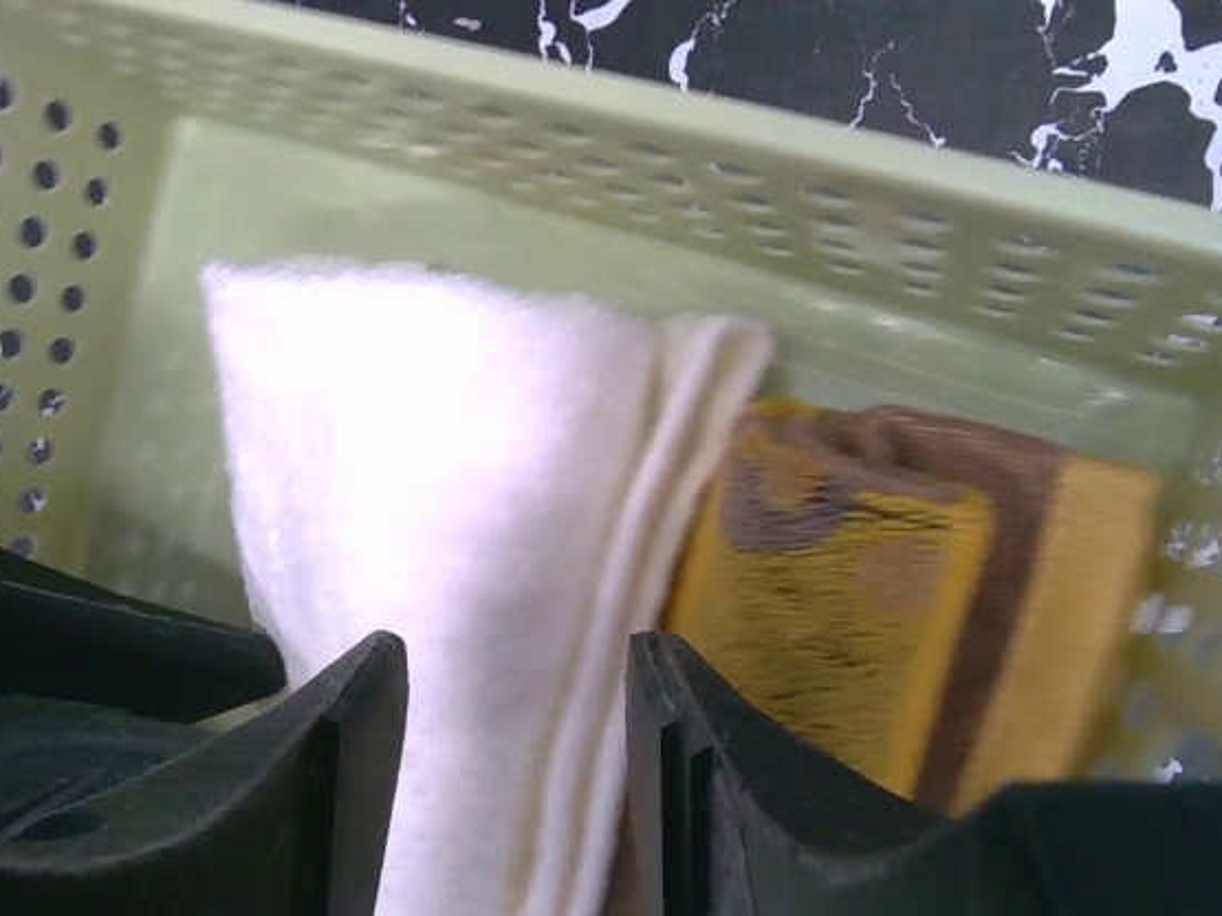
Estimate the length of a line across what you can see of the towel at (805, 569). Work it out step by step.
True size ~ 4.9 cm
Endpoints: (697, 528), (961, 628)
Size in pixels = sqrt((961 - 697)**2 + (628 - 528)**2) = 282 px
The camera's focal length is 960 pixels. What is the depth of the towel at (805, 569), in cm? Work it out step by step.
Distance from the camera = focal length * true size / size in pixels = 960 * 4.9 / 282 = 16.7 cm
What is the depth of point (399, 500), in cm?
19.0
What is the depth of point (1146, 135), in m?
0.190
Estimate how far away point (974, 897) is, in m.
0.043
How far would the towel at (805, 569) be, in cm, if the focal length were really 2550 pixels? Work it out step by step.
Distance from the camera = focal length * true size / size in pixels = 2550 * 4.9 / 282 = 44.3 cm
